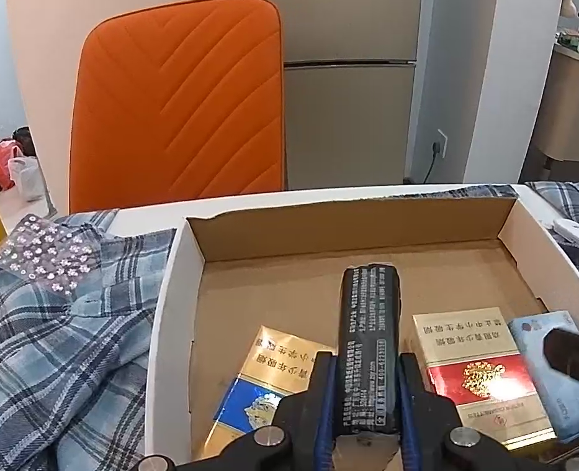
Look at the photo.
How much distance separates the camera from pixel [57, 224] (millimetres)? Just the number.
294
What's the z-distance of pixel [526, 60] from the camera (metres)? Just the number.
0.892
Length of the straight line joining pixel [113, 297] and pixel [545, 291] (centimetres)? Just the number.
29.8
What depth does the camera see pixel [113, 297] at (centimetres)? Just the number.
24.9
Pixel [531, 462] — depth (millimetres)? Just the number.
57
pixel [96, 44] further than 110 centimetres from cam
nope
